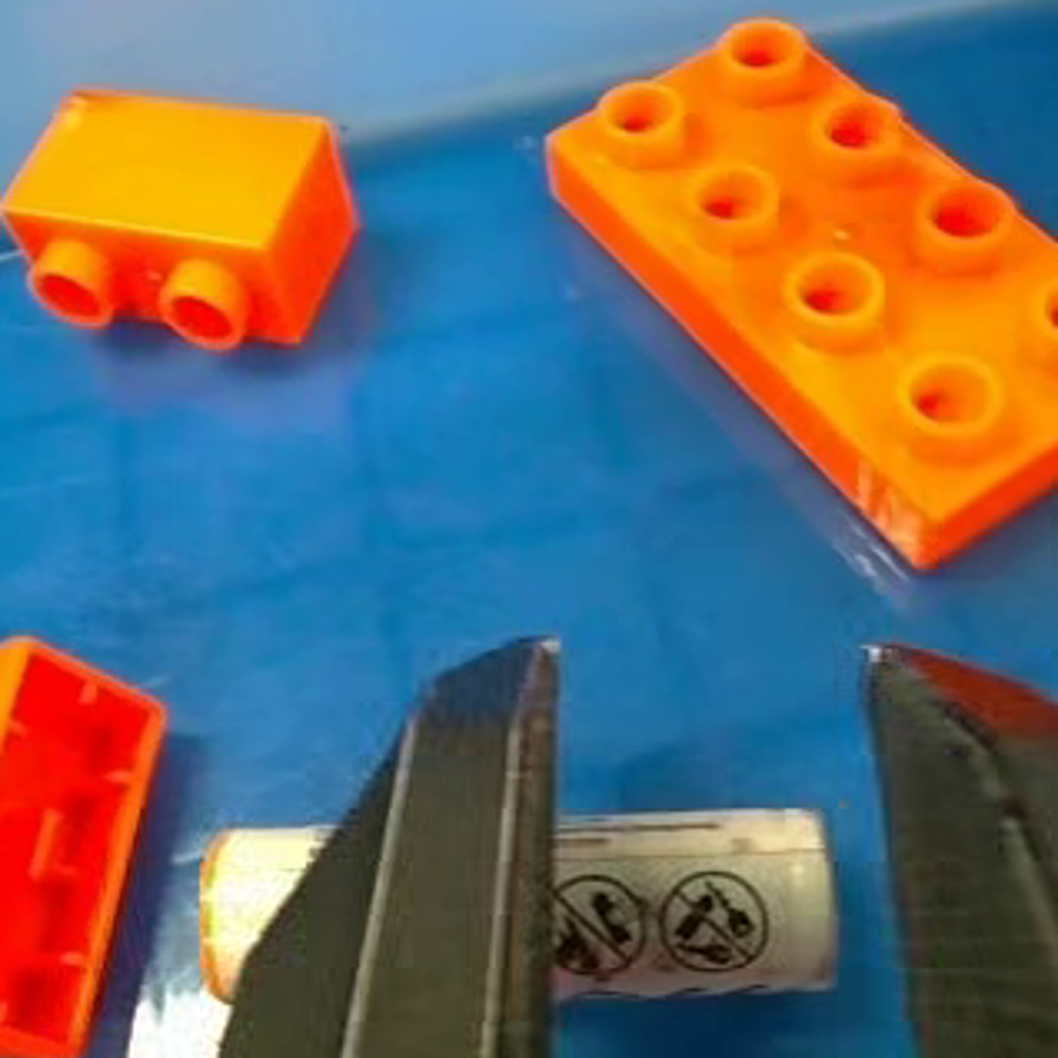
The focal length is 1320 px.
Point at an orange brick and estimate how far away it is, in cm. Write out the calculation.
Position in the image: (870, 287)
Edge pixels: (742, 388), (966, 171)
Span in the image = √((966 − 742)² + (388 − 171)²) = 312 px
True span ≈ 3.2 cm
Distance from the camera = focal length × true span / span in the image = 1320 × 3.2 / 312 = 13.5 cm
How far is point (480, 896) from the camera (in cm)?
6.8
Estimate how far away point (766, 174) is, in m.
0.141
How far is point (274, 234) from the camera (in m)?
0.143
